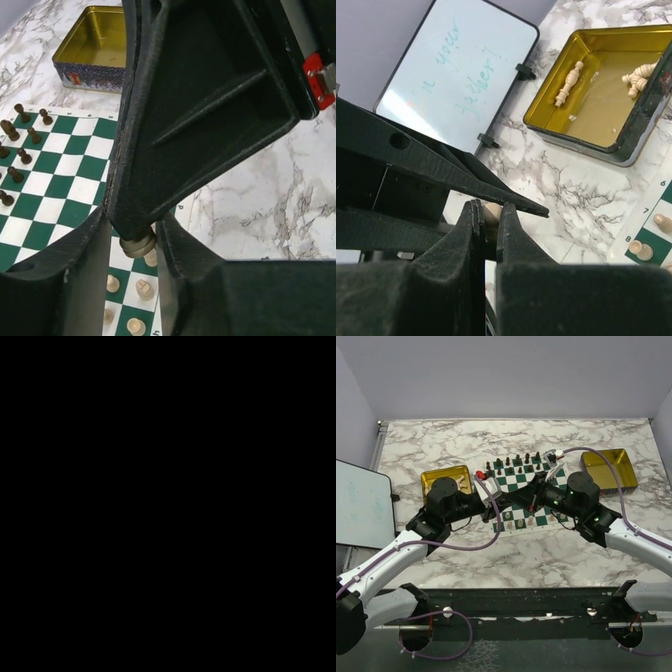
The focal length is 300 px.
larger camera distance the board at (59, 182) or pixel (93, 283): the board at (59, 182)
real distance pixel (11, 135) to the board at (59, 182): 0.12 metres
measured depth of pixel (60, 250): 0.08 metres
